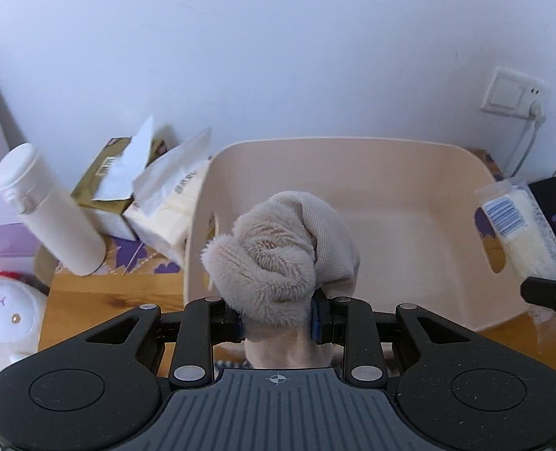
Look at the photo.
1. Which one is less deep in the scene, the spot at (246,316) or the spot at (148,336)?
The spot at (148,336) is in front.
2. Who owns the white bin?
I can't tell from the photo who owns the bin.
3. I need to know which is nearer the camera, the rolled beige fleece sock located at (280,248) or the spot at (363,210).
That's the rolled beige fleece sock located at (280,248).
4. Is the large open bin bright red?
No, it's white or cream.
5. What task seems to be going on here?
The gripper seems to be moving a bunched-up piece of soft fabric into or out of a bin.
